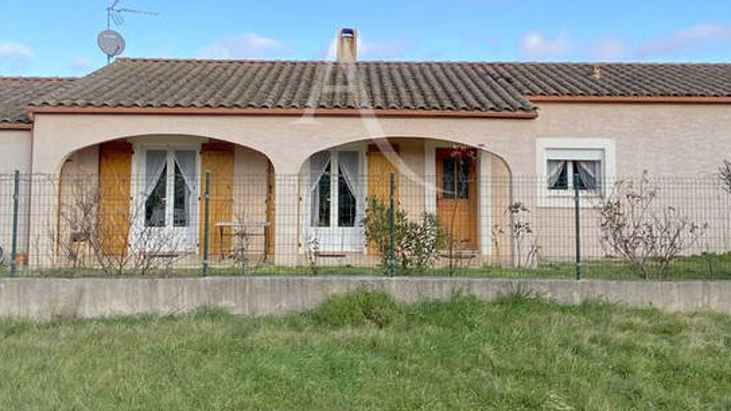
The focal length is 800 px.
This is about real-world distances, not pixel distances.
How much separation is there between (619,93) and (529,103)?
2.05 metres

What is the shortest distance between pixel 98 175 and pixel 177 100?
6.80 feet

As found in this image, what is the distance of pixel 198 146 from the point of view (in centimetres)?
1472

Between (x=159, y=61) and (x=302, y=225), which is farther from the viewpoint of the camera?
(x=159, y=61)

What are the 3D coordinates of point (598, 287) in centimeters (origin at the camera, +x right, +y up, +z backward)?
(268, -92, -938)

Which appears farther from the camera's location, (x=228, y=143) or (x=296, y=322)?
(x=228, y=143)

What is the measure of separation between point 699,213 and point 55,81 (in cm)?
1316

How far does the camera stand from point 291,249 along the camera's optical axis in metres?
13.6

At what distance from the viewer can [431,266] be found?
11.5 m

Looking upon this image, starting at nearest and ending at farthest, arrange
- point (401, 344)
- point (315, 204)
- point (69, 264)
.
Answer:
point (401, 344) → point (69, 264) → point (315, 204)

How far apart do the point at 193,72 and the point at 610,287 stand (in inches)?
407

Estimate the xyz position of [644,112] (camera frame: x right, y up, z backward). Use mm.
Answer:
(5349, 1796, -15250)

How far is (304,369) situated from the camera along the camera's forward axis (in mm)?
6832

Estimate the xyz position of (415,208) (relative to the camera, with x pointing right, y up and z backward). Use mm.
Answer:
(879, -19, -14157)

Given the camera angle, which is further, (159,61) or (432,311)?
(159,61)

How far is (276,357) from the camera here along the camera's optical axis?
23.7 feet

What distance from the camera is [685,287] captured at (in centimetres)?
931

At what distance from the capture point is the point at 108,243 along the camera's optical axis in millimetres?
10608

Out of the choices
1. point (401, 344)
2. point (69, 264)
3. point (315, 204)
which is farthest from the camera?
point (315, 204)

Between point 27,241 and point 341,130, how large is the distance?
5216 mm

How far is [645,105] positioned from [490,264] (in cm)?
465

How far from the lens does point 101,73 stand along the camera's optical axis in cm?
1610

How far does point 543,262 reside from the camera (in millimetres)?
13099
